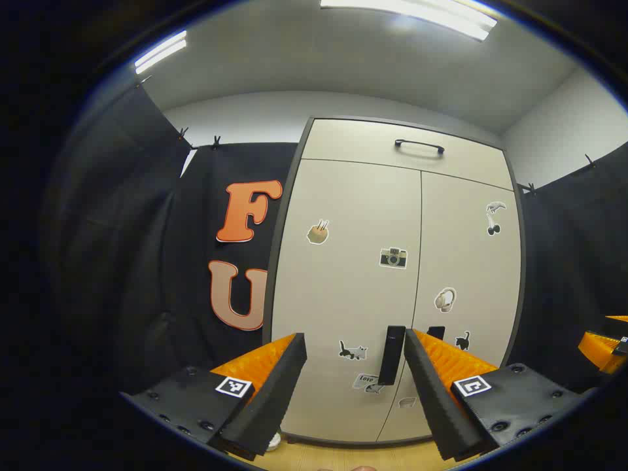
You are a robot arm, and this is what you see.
From the look of it, the closed cream top drawer at pixel [403, 152] is 394 mm from the camera.
From the look of it, pixel [304, 203] is 400 mm from the camera.
From the look of it, the tall cream double-door shoe cabinet at pixel [393, 261] is 342 mm from the camera.
From the look of it, pixel [314, 173] is 412 mm from the camera.
From the look of it, pixel [417, 97] is 1461 mm from the camera.
From the look of it, pixel [349, 176] is 398 mm from the camera.
